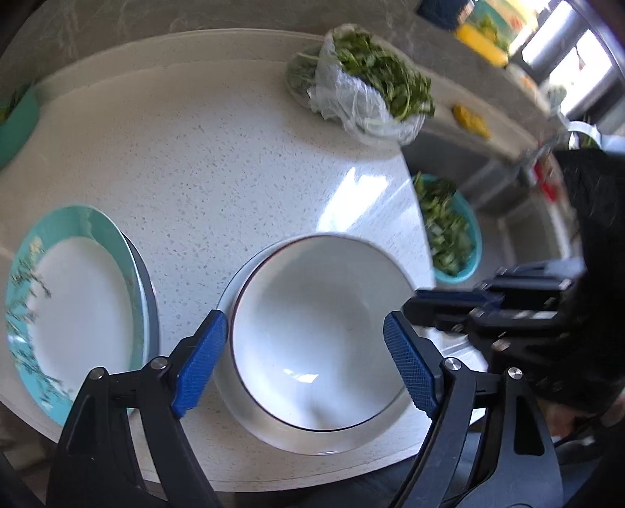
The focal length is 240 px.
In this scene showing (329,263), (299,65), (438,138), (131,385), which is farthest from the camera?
(438,138)

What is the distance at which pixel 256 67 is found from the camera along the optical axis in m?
0.272

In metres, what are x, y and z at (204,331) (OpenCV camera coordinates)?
(-0.042, 0.032, 0.089)

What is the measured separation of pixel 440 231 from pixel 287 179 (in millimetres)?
359

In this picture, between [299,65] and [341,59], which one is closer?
[341,59]

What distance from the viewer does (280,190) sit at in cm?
21.7

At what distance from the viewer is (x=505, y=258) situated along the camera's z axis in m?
0.636

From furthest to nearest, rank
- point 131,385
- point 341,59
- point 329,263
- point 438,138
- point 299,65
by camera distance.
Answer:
1. point 438,138
2. point 299,65
3. point 341,59
4. point 329,263
5. point 131,385

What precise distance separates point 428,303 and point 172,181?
0.228m

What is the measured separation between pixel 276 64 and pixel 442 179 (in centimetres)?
41.1

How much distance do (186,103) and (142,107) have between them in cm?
6.5

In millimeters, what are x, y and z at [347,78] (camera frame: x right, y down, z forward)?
(42, -179, 198)

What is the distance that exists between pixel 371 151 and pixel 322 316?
8.23 inches

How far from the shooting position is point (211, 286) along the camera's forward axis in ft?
0.587

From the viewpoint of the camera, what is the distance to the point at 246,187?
21.0 centimetres

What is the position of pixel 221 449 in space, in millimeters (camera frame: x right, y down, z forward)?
(-70, 160, 140)

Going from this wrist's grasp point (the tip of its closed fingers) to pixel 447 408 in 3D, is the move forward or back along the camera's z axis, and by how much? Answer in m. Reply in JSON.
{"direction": "back", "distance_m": 0.081}

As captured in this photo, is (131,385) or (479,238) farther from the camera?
(479,238)

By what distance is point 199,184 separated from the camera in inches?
7.88

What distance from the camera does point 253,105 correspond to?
0.244 meters

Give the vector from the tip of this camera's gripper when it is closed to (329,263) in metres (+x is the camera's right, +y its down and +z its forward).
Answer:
(0.013, -0.029, 0.008)

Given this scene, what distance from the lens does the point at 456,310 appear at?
0.366 feet

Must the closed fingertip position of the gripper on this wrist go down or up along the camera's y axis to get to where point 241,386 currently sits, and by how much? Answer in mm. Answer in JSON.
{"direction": "down", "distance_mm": 27}

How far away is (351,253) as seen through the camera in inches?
5.56

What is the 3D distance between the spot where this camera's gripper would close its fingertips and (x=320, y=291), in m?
0.019

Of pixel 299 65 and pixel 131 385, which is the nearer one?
pixel 131 385

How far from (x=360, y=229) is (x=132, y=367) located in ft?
0.769
